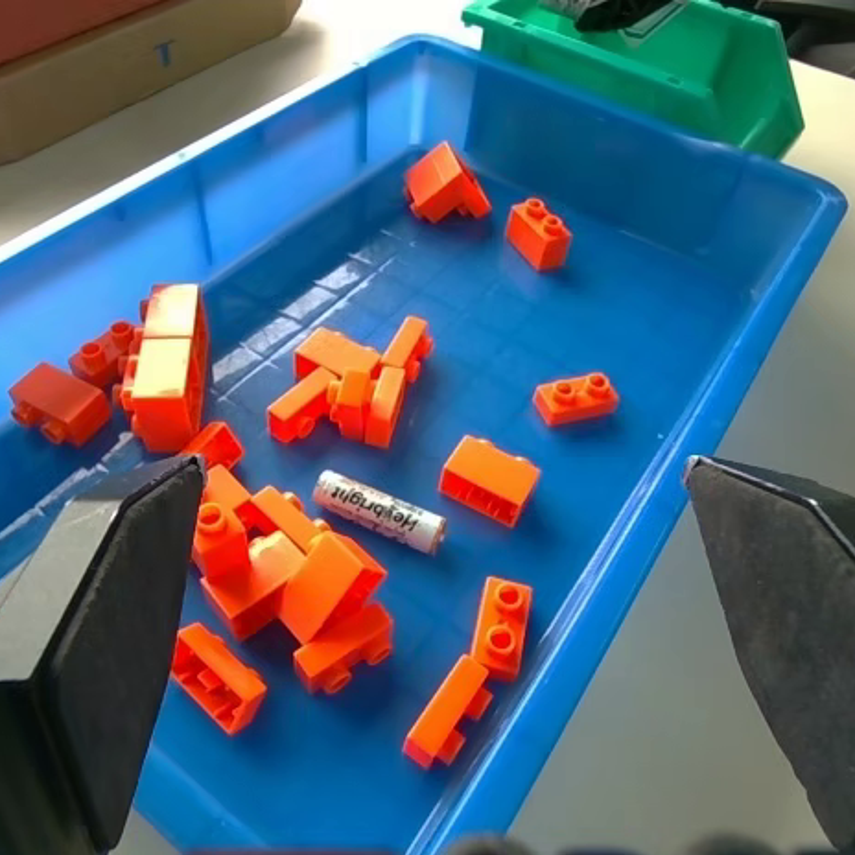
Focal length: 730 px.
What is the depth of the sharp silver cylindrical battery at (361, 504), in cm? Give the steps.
Real size: about 4.5 cm
Endpoints: (315, 485), (441, 538)
Apparent size = sqrt((441 - 315)^2 + (538 - 485)^2) = 137 px
Distance from the camera = focal length * real size / apparent size = 730 * 4.5 / 137 = 24.0 cm
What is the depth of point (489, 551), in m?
0.240
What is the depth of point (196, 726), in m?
0.199
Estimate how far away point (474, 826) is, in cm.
13.9
